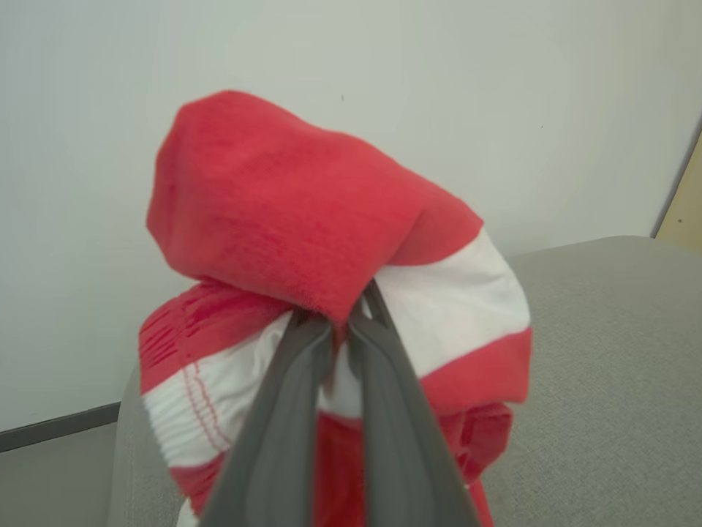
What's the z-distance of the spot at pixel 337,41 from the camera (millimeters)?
Close to 542 millimeters.
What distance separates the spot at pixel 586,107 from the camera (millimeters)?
It's about 839 millimeters away.
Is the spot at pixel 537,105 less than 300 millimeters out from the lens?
No.
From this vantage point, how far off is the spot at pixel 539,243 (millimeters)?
1034 millimeters.
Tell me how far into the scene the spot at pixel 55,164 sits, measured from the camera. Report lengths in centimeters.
Close to 46.0 centimeters.
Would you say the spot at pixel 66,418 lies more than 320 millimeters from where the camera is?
Yes.
